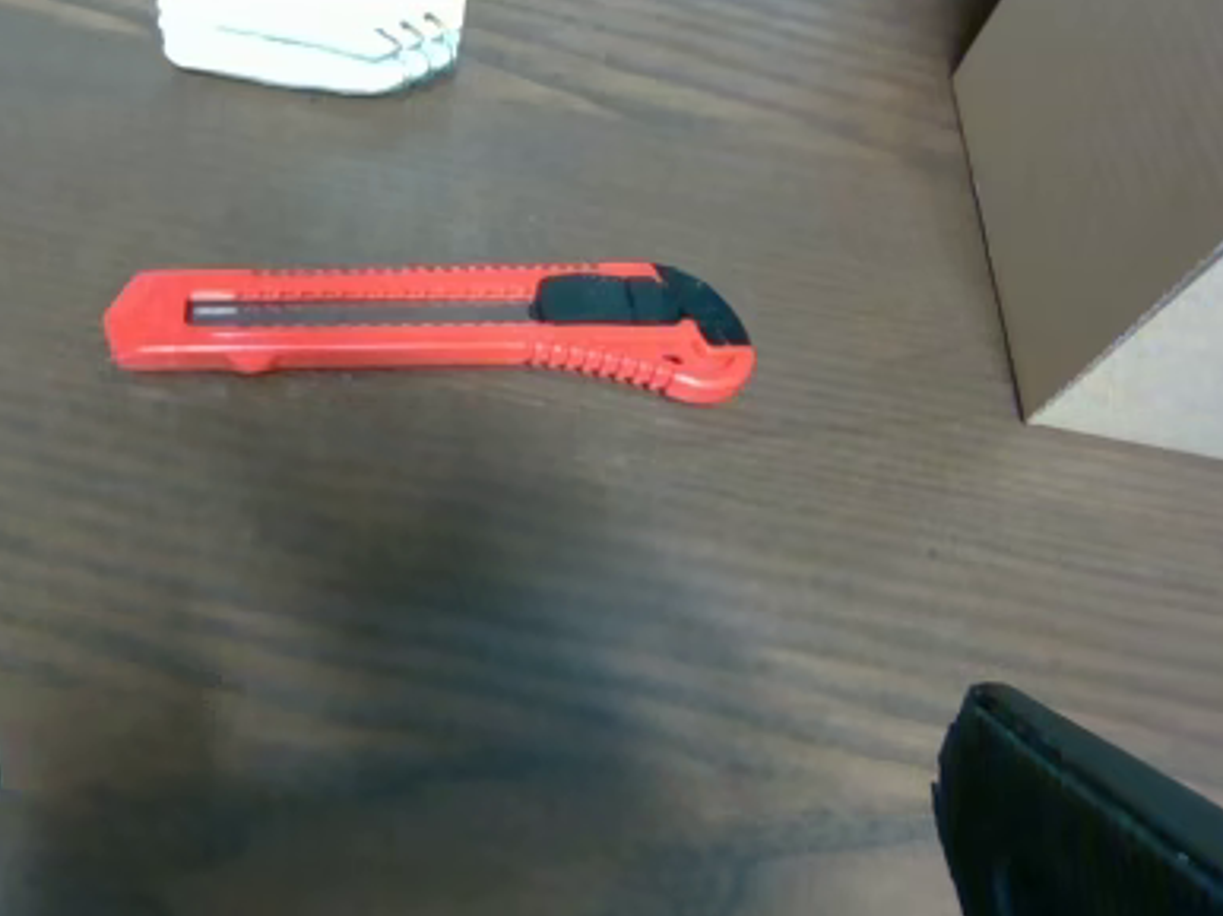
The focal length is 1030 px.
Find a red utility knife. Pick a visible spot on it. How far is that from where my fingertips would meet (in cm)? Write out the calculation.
Where the fingertips would meet: at (454, 737), depth: about 9.5 cm
Red utility knife: at (619, 321), depth: about 24.0 cm
Forward = object depth - fingertip depth = 24.0 - 9.5 = 14.5 cm
Right of the fingertips: about 3.7 cm
Down from the fingertips: about -4.6 cm
Total distance = sqrt(forward^2 + right^2 + down^2) = sqrt(14.5^2 + 3.7^2 + (-4.6)^2) = 15.7 cm
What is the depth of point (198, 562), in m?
0.20
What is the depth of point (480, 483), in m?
0.22
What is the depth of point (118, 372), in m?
0.23
